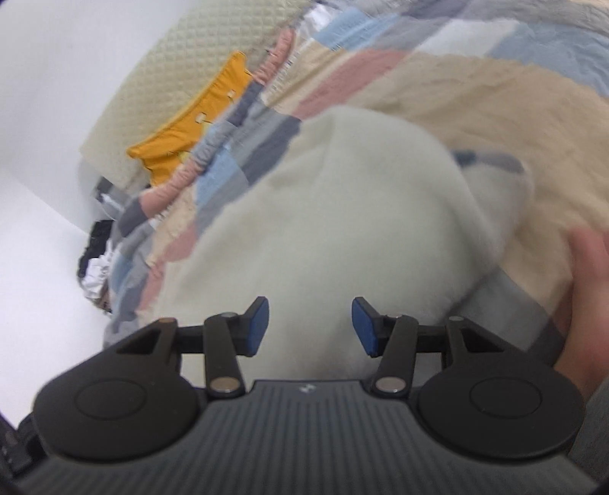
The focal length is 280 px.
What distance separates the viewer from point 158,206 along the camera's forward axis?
82.6 centimetres

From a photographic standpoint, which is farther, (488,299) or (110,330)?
(110,330)

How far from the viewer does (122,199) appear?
130.9cm

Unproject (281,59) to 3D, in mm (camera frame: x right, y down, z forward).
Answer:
(-95, -580, 807)

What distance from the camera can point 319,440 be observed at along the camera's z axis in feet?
0.134

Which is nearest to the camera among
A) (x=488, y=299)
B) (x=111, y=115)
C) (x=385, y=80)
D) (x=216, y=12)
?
(x=488, y=299)

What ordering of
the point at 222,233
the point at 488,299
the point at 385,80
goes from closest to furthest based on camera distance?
the point at 488,299 → the point at 222,233 → the point at 385,80

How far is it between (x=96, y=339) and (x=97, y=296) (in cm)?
22.0

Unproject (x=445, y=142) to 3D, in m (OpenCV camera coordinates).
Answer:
(0.136, -0.092, 0.251)

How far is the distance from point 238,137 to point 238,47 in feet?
2.078

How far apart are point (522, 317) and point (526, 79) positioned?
26.7 cm

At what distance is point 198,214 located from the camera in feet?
2.167

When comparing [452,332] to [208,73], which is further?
[208,73]

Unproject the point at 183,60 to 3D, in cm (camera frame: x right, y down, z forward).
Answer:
(-57.1, -78.1, 99.5)

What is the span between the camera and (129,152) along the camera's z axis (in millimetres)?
1050

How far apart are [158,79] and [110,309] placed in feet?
3.852

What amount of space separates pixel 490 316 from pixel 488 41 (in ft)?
1.383

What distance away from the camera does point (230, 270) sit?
1.092ft

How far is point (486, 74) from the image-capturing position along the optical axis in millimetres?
263

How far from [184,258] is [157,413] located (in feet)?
1.921

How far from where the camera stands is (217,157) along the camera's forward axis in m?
0.815

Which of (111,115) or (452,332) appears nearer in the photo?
(452,332)

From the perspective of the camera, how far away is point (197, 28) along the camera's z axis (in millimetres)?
929
